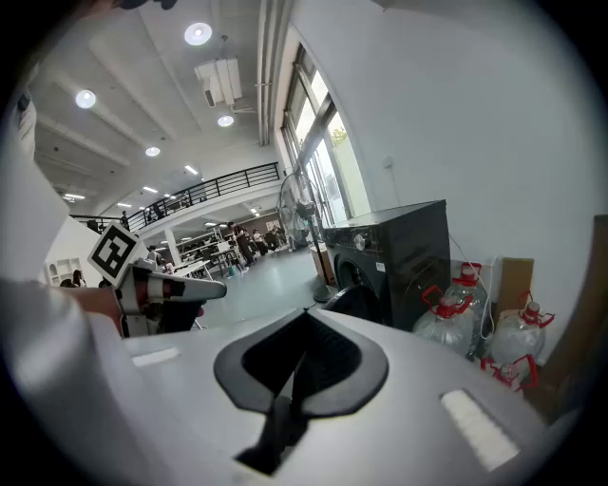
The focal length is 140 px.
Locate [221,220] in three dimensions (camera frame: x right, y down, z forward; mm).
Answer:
(-3389, -722, 5233)

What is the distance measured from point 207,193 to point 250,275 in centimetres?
394.9

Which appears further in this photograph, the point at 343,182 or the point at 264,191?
the point at 264,191

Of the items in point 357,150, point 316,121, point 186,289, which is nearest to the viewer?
point 186,289

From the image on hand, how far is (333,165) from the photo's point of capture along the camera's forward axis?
7.813 feet

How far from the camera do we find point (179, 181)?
14.152 ft

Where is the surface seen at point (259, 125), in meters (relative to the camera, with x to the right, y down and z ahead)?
(-1.673, -4.063, 4.227)

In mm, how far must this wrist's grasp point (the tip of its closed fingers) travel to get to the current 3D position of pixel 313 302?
1603

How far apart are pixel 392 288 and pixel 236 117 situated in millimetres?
6385

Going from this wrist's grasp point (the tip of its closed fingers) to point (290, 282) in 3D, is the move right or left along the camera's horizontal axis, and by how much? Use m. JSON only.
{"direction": "left", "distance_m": 0.262}

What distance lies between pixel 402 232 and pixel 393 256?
0.312 ft

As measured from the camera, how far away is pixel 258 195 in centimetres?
514.0

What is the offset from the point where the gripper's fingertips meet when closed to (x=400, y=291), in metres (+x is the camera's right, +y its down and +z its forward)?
(0.365, 0.150, 0.364)

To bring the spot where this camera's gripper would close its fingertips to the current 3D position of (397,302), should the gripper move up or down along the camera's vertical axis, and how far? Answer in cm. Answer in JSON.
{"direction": "down", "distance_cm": 19.5}

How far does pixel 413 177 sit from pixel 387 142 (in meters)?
0.381

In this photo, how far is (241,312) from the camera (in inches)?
66.31

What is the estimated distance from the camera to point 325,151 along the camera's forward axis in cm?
255.2

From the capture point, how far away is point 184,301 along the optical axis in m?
0.139

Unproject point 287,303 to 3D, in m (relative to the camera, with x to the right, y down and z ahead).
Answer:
(-0.237, 0.808, 1.687)

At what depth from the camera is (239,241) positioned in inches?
164.98

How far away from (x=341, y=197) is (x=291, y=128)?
313.0cm

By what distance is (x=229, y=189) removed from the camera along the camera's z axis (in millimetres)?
4933

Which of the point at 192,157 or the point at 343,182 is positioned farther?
the point at 192,157

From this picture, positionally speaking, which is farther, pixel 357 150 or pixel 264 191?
pixel 264 191

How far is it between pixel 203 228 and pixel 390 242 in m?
6.418

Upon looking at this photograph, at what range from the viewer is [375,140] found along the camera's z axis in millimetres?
1083

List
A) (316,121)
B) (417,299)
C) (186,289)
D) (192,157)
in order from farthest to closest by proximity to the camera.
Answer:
(192,157), (316,121), (417,299), (186,289)
